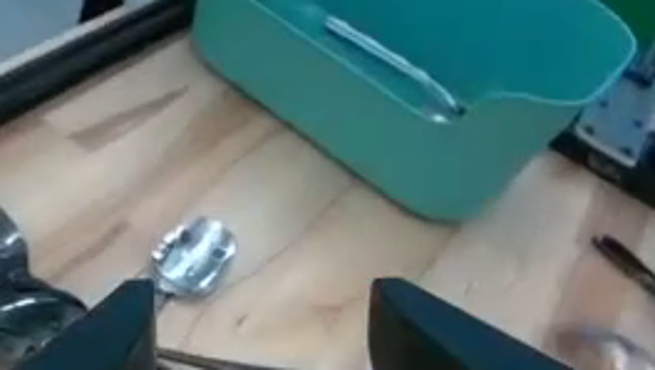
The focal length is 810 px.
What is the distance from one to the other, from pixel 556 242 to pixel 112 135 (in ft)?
1.009

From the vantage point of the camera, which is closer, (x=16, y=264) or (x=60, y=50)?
(x=16, y=264)

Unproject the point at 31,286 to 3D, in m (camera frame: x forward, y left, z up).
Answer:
(0.368, 0.142, -0.049)

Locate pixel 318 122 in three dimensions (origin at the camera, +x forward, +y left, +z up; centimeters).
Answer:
(53.6, 0.8, 4.1)

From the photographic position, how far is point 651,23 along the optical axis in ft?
5.888

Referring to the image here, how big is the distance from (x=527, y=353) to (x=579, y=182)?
58.5cm

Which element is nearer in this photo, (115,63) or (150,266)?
(150,266)

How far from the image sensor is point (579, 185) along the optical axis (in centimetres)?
64.3

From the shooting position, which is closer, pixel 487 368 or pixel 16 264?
pixel 487 368

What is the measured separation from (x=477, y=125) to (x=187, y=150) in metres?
0.174

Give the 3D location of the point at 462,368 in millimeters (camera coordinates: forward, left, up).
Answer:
(81, -13, -18)

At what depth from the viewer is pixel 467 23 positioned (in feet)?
2.072

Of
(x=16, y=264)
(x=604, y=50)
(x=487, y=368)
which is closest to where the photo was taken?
(x=487, y=368)

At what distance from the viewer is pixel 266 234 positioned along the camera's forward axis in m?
0.474

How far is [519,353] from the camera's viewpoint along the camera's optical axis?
0.086 metres

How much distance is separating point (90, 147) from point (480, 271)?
253 mm

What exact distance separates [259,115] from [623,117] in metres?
0.317

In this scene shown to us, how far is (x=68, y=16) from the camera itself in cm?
201.4

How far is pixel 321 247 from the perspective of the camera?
19.00 inches

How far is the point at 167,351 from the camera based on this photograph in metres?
0.379

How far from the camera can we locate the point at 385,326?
0.332ft

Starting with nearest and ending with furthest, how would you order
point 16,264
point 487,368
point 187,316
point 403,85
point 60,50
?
point 487,368 < point 16,264 < point 187,316 < point 60,50 < point 403,85

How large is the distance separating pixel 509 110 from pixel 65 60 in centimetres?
27.3
